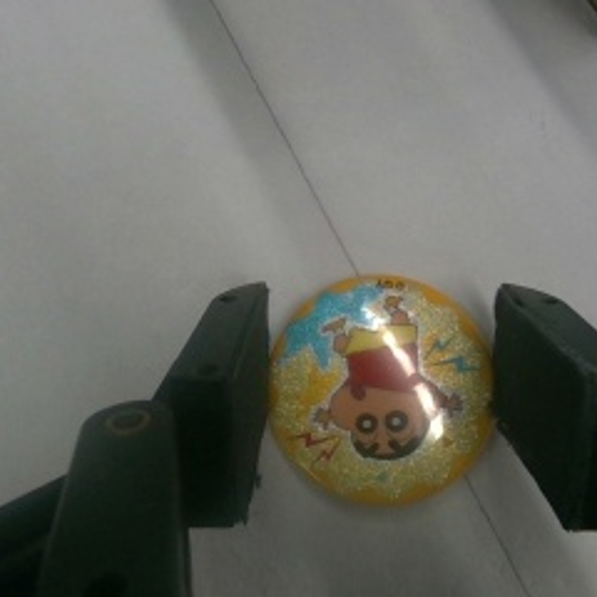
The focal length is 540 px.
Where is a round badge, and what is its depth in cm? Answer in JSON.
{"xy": [381, 376], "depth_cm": 8.7}
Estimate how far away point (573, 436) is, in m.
0.07
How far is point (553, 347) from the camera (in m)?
0.07
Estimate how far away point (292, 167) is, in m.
0.12
